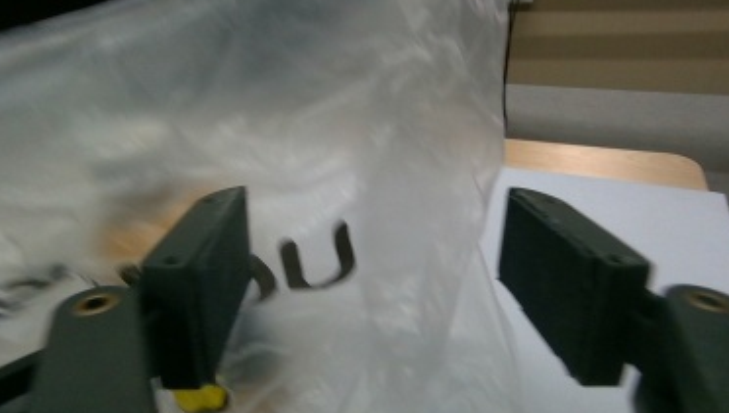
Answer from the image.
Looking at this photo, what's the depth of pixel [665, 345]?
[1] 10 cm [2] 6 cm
2
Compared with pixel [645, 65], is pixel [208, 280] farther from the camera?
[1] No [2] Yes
1
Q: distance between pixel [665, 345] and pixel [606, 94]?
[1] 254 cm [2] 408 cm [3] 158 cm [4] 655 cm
3
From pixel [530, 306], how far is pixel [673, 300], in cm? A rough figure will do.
3 cm
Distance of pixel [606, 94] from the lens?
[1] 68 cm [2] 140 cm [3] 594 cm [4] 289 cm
2
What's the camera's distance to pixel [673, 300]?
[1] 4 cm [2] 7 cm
2
